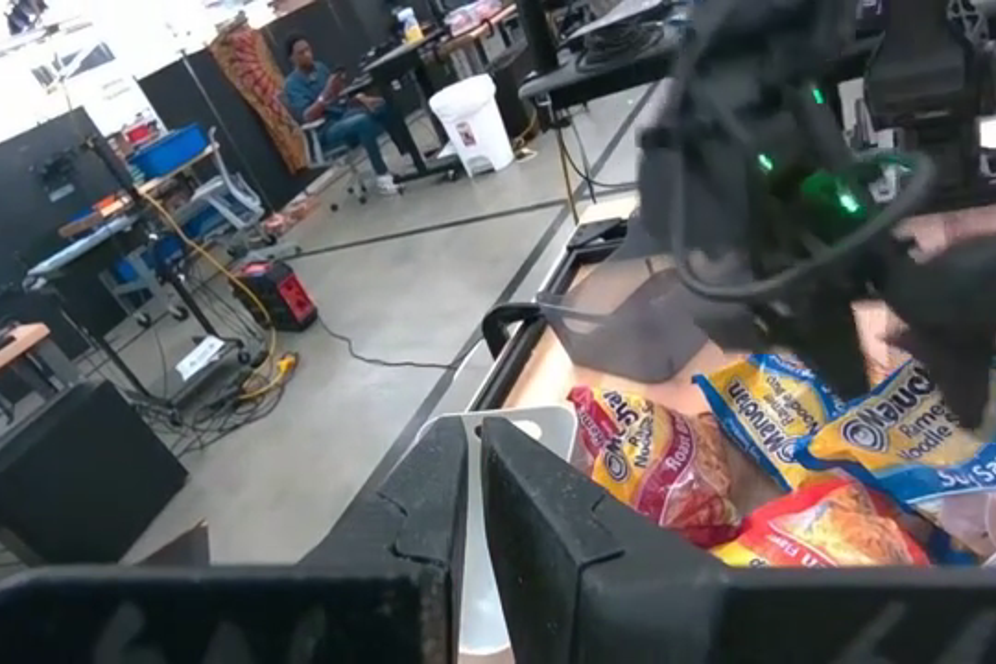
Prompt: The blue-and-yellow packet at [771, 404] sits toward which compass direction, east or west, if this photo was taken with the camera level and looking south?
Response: west

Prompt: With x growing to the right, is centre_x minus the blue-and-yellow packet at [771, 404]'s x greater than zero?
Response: no

